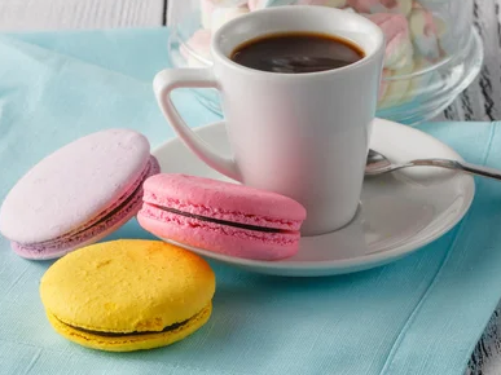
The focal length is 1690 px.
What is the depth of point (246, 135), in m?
0.593
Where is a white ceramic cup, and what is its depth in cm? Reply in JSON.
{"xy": [290, 113], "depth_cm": 57.9}
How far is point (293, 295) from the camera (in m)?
0.577
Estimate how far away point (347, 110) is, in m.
0.584
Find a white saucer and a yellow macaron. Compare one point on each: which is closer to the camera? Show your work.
White saucer: pixel (378, 212), depth ≈ 61.6 cm
Yellow macaron: pixel (128, 295), depth ≈ 54.2 cm
Depths: 54.2 < 61.6
Closer: yellow macaron
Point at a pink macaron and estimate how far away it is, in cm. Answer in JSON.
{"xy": [222, 216], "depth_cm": 56.1}
